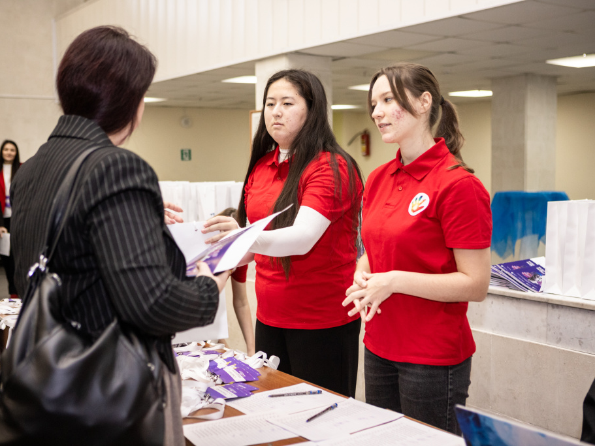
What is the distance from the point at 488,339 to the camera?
315 cm

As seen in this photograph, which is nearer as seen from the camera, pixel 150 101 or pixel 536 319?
pixel 536 319

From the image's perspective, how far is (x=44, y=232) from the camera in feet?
3.36

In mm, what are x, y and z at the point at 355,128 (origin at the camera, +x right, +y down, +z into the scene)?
(1582, -2560, 16115)

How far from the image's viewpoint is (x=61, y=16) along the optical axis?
11.2 metres

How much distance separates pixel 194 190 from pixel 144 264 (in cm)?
471

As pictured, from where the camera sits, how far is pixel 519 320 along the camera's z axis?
3015 mm

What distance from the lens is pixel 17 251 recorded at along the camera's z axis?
1.12 metres

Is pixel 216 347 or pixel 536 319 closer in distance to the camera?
pixel 216 347

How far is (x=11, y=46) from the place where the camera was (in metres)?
11.1

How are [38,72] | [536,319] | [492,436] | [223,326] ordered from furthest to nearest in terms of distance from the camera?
[38,72], [536,319], [223,326], [492,436]

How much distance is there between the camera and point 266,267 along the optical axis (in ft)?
7.08

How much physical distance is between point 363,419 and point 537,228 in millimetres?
4158

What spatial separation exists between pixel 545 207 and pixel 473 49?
280cm

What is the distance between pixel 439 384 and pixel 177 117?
1297 cm

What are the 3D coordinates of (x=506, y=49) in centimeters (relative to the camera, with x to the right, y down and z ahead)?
(255, -212, 724)

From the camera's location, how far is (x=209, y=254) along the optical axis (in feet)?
4.14

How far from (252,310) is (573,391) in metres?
2.37

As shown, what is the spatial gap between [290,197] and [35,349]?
119cm

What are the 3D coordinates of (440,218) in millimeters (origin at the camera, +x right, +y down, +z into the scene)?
(389, -12, 1613)

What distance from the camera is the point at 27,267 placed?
1090 mm

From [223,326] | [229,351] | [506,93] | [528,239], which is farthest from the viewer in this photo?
[506,93]

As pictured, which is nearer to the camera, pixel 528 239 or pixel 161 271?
pixel 161 271
